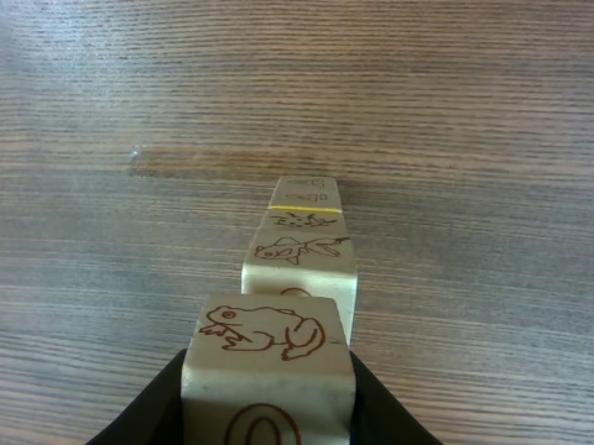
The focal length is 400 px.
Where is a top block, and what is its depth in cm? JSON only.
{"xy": [305, 193], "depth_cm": 18.1}
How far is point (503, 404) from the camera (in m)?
0.249
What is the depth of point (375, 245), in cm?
22.5
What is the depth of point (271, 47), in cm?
19.7
